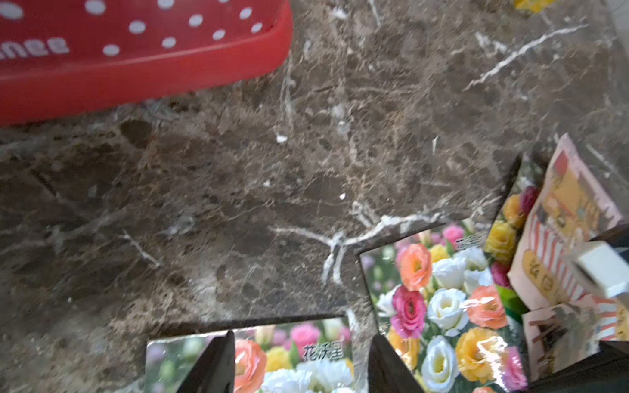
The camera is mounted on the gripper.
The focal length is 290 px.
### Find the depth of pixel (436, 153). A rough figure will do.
Somewhere near 247 mm.

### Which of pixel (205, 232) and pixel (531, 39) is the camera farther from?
That's pixel (531, 39).

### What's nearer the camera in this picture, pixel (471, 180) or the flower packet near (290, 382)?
Pretty sure it's the flower packet near (290, 382).

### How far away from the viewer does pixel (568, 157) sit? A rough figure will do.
Approximately 310 mm.

